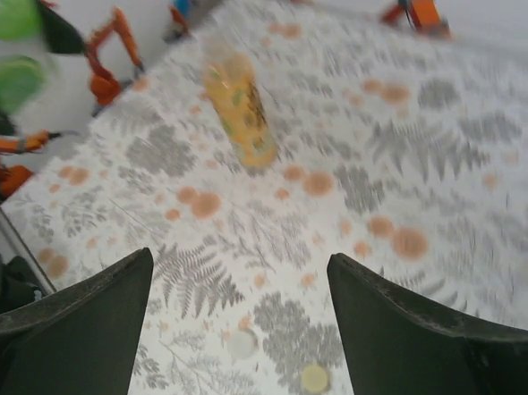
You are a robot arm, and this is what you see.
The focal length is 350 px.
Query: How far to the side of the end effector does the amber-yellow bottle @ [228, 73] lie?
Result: 0.017 m to the left
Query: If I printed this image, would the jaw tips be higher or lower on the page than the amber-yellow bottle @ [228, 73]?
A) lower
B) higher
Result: A
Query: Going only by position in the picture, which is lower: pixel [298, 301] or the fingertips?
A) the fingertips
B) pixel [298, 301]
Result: B
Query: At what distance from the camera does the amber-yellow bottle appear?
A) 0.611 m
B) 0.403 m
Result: B
